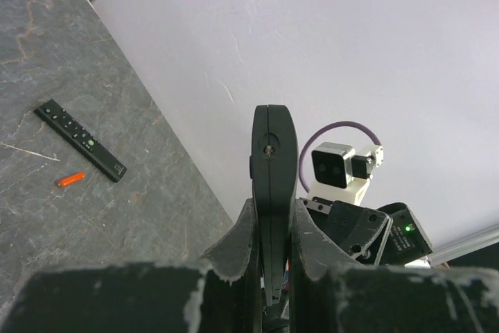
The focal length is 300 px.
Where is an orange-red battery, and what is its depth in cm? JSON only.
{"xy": [71, 180], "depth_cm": 41.8}
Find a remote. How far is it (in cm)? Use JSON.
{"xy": [273, 159], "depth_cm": 9.6}
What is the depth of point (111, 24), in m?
0.717
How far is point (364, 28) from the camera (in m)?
0.679
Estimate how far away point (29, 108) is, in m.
0.416
